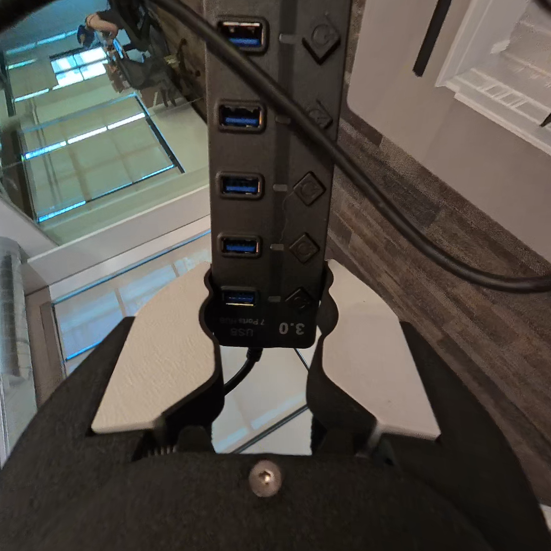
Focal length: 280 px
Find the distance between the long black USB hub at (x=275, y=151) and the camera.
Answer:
99 mm
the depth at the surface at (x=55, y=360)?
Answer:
2630 mm
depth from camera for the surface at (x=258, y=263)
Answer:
112 mm
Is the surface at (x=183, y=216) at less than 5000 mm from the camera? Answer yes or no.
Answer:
Yes
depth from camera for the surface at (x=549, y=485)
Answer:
1677 mm
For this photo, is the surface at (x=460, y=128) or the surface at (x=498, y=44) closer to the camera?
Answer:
The surface at (x=498, y=44)
